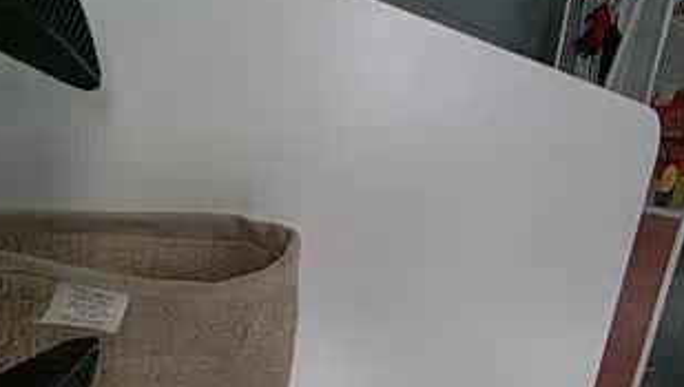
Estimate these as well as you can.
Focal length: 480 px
Q1. From the camera, how far is the smooth white desk seen at (441, 224)?
1. 33 cm 2. 19 cm
A1. 1

Q2. which one closer to camera, pixel (403, 264) or pixel (337, 129)?
1. pixel (337, 129) 2. pixel (403, 264)
A2. 1

Q3. the depth at pixel (434, 341)?
1. 59 cm 2. 35 cm
A3. 2

Q4. Please report the distance between the lens and pixel (596, 127).
1. 42 cm 2. 10 cm 3. 5 cm 4. 20 cm
A4. 1

